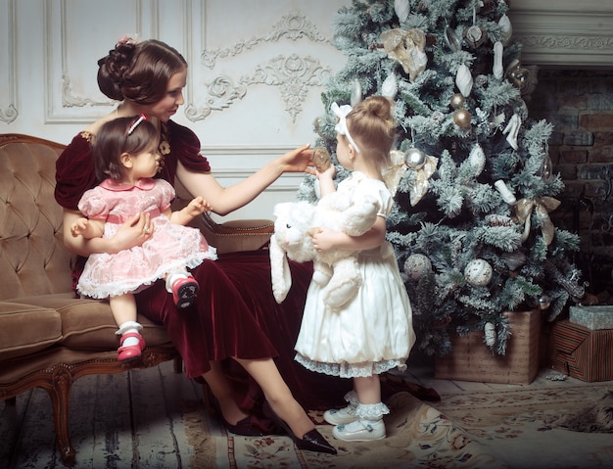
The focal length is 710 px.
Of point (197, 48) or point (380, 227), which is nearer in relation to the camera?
point (380, 227)

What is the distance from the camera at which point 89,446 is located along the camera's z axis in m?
2.46

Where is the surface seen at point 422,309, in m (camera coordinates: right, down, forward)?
(0.50, 0.32, 3.06)

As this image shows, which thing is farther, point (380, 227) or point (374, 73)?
point (374, 73)

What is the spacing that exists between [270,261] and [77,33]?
190 cm

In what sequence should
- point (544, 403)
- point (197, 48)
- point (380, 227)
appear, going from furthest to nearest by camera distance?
point (197, 48)
point (544, 403)
point (380, 227)

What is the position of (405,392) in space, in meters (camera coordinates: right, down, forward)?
(0.40, 0.63, 2.84)

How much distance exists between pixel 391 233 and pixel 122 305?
125 cm

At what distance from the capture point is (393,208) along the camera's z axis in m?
3.10

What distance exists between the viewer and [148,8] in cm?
378

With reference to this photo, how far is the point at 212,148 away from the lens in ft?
12.8

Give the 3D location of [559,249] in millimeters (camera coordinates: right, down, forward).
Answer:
(1147, 67, 3230)

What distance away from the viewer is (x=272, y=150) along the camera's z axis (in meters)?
3.99

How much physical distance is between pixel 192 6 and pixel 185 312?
211cm

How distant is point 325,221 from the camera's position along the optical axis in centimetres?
233

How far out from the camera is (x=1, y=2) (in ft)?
11.9

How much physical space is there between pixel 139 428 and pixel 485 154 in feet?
6.08

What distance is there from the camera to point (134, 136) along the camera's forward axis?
7.99 ft

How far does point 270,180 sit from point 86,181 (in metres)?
0.68

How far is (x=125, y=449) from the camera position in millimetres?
2434

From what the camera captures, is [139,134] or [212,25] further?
[212,25]

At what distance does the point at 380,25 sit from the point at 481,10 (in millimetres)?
453

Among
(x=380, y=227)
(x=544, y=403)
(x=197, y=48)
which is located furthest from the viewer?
(x=197, y=48)
